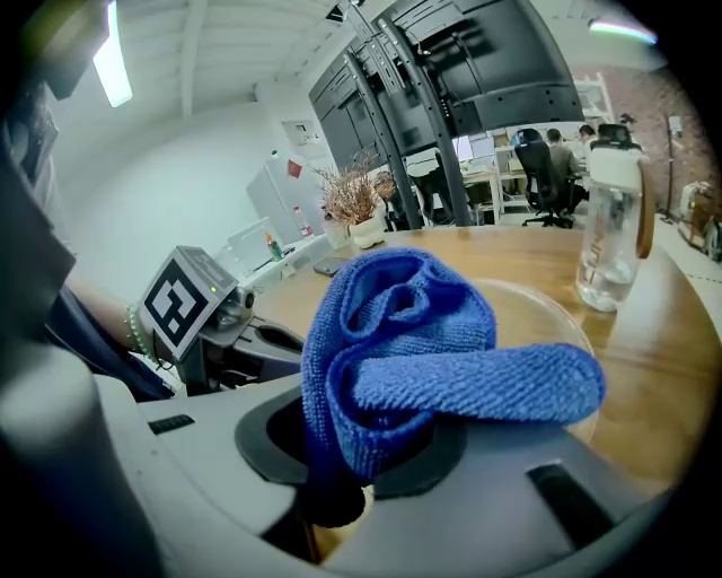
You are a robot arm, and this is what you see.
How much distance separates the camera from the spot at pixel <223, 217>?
139 cm
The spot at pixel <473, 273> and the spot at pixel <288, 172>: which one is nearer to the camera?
the spot at pixel <473, 273>
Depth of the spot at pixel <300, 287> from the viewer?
48 cm
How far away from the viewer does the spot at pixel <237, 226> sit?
150 cm
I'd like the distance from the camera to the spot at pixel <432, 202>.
164 cm
